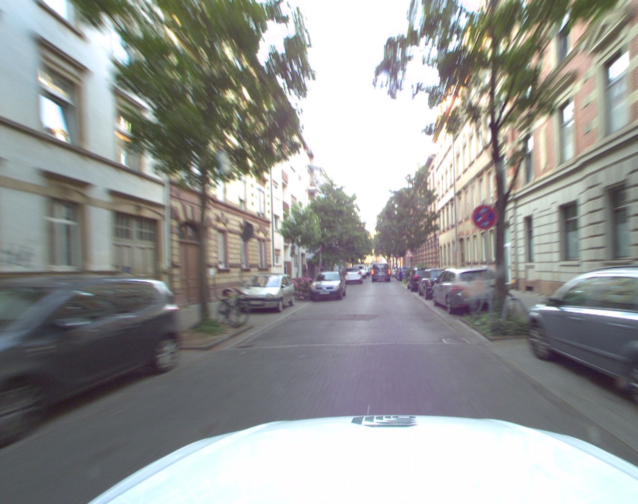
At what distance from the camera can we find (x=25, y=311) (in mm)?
4633

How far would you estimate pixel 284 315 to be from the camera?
14289 mm

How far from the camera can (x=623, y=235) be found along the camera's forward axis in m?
10.0

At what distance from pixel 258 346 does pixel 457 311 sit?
22.7ft

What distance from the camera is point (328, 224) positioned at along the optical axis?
120 ft

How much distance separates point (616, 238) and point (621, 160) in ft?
7.15

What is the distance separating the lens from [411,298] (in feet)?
62.0

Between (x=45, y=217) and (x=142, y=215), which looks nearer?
(x=45, y=217)

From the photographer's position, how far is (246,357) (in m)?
7.53

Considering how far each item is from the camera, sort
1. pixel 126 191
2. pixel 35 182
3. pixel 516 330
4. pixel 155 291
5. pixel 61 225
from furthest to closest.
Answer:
pixel 126 191, pixel 61 225, pixel 35 182, pixel 516 330, pixel 155 291

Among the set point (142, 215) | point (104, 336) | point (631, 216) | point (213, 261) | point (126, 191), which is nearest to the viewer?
point (104, 336)

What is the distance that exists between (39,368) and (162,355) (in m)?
2.37

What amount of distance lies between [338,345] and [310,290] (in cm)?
1263

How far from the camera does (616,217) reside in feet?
33.3

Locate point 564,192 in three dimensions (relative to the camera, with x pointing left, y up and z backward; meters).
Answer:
(-8.77, 2.09, -12.91)

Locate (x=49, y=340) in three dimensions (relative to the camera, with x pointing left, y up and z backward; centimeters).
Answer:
(284, -95, -470)

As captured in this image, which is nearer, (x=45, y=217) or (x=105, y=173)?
(x=45, y=217)

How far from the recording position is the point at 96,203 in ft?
41.9

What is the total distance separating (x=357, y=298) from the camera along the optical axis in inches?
768

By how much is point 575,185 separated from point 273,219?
23.6 meters

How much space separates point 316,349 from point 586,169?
10.2 metres

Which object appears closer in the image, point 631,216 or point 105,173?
point 631,216

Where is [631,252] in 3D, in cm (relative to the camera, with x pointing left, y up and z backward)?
(-806, 1, -900)
